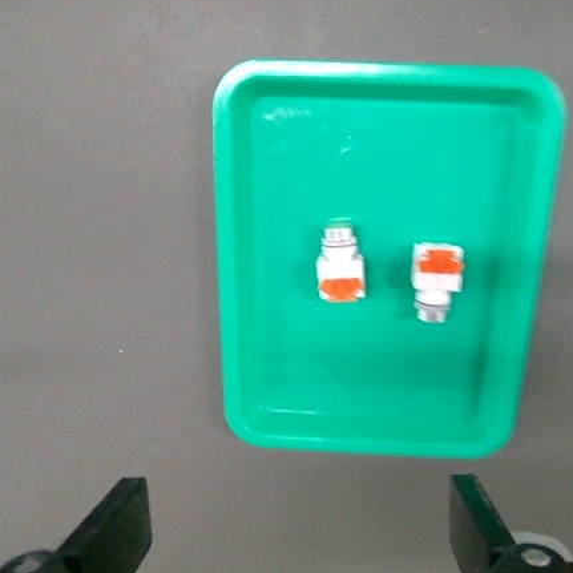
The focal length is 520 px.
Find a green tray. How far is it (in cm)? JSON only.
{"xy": [423, 153], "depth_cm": 41.9}
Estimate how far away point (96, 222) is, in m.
0.451
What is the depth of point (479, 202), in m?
0.429
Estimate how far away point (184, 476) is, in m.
0.537
